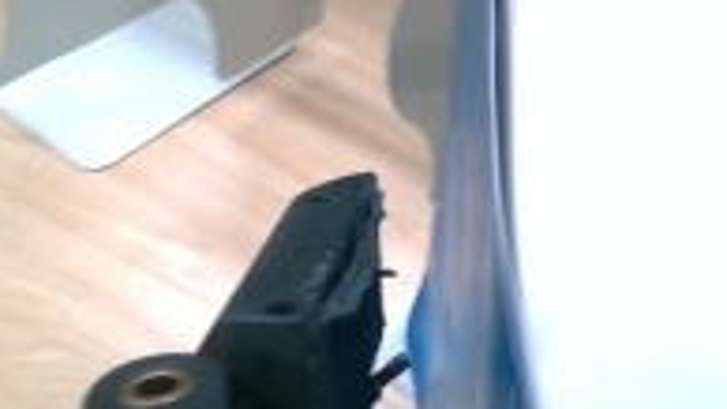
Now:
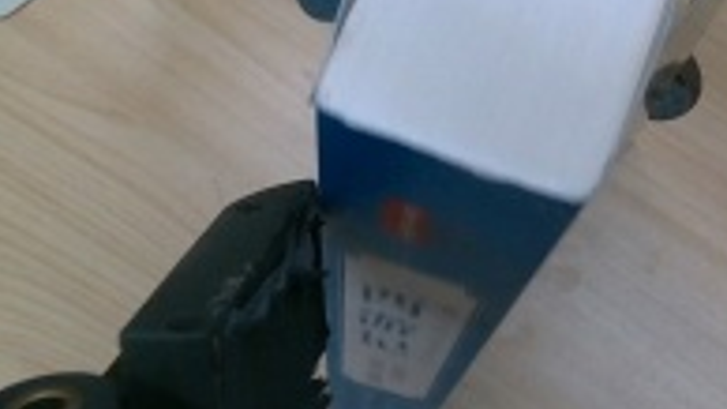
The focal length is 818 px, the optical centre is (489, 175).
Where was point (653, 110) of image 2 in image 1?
hidden
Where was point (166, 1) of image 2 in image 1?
[248, 155]
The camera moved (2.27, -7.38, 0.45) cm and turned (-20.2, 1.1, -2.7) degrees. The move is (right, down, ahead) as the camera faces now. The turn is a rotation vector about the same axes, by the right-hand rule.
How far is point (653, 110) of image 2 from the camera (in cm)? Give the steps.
In image 1: hidden, so can't triangulate
Estimated depth ≈ 37.0 cm
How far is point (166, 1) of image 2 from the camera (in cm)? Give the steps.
In image 1: (248, 155)
Lens distortion: small
Without the rotation = (248, 155) rotated by (20.2, -1.1, 2.7) degrees = (220, -163)
Shift in y = -163 - 1 = -164 px
Pixels from centre = -163 - 175 = -338 px
Depth = (focal length * move down - pixels from centre * move ahead) / shift = (818 * (-7.38) - (-338) * 0.45) / (-164) = (-6036.84 - (-152.1)) / (-164) = -5884.74 / (-164) = 35.9 cm
